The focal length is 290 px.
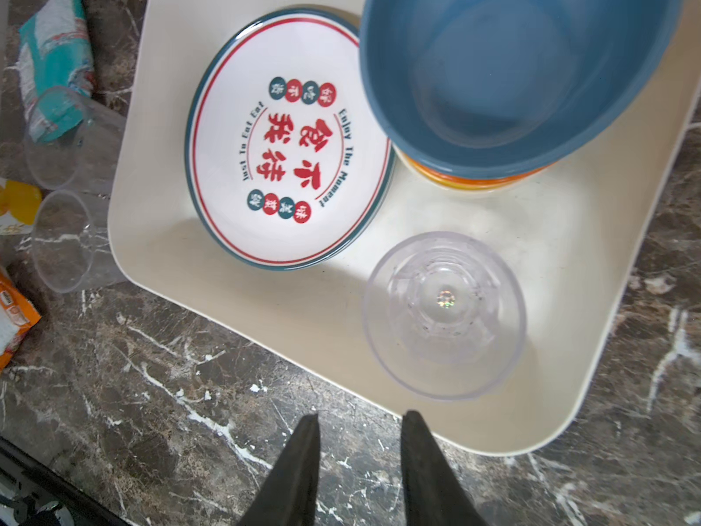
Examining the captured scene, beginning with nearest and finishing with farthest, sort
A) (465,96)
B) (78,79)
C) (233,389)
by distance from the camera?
(465,96) → (233,389) → (78,79)

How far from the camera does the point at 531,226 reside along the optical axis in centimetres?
21.5

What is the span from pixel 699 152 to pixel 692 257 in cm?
6.5

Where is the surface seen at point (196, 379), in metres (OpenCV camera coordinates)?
(-0.169, 0.121, 0.334)

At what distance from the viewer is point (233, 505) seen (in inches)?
12.62

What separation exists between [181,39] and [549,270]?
13.81 inches

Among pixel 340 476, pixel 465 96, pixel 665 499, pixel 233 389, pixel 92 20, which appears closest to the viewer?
pixel 465 96

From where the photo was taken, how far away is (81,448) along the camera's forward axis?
1.328 ft

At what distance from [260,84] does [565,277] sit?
0.289 meters

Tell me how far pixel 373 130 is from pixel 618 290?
18.1cm

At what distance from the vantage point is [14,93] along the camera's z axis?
439mm

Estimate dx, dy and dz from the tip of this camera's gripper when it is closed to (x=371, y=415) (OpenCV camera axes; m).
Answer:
(0.017, 0.078, 0.171)

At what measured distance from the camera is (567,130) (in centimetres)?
11.5

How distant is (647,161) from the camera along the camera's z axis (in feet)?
0.458

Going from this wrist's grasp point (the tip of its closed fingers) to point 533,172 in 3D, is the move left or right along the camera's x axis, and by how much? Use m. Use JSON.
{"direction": "right", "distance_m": 0.073}

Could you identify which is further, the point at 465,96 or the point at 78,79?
the point at 78,79

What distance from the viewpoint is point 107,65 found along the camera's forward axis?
1.218ft

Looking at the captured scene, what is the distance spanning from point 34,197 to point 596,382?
662mm

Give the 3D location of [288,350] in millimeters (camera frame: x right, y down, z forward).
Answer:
(-43, 58, 209)

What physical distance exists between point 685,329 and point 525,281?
0.102 meters

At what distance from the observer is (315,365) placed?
0.202 metres

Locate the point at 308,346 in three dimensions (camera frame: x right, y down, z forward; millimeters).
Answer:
(-31, 59, 224)

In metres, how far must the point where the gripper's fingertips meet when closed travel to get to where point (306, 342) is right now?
0.140

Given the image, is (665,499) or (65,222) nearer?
(665,499)

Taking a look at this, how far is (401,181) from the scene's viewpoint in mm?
247

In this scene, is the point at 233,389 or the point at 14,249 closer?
the point at 233,389

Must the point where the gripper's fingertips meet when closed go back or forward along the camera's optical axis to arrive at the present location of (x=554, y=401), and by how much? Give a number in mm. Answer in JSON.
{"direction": "forward", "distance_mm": 64}
